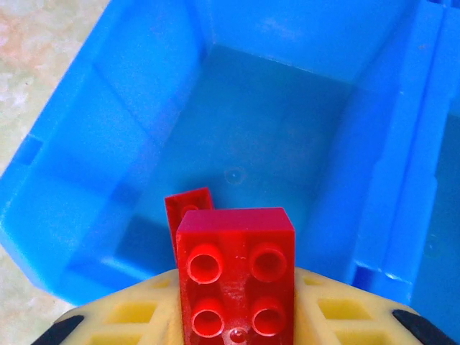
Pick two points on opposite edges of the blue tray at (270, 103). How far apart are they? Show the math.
Physical span ~ 16.2 cm
Opposite edges: (17, 152), (412, 152)
Span in the image = 412 - 17 = 395 px
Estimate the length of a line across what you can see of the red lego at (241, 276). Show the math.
Physical span ~ 3.1 cm
Opposite edges: (179, 276), (293, 276)
Span in the image = 293 - 179 = 114 px
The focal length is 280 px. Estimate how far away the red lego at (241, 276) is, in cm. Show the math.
Depth = focal length * physical span / span in the image = 280 * 3.1 / 114 = 7.6 cm
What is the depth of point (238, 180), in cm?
22.1
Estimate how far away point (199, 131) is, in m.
0.233
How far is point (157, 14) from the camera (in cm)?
15.9
